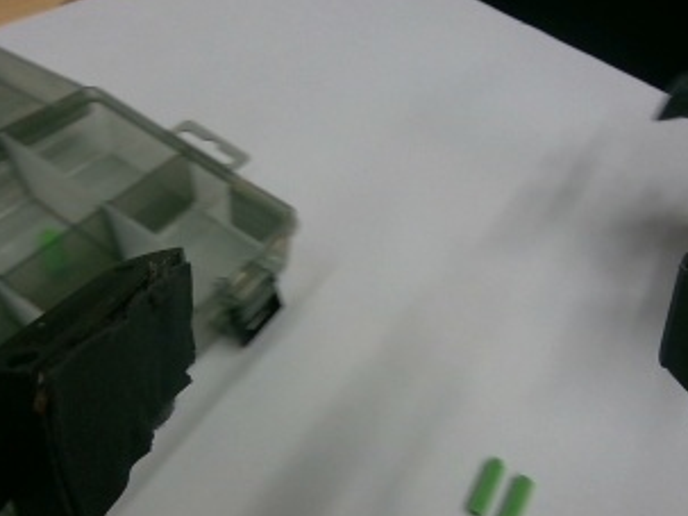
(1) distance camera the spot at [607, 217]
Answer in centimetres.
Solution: 30.8
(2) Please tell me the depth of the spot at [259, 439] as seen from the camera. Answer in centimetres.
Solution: 20.5
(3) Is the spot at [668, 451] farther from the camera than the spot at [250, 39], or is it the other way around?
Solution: spot at [250, 39]
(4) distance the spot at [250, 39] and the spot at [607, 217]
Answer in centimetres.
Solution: 27.9
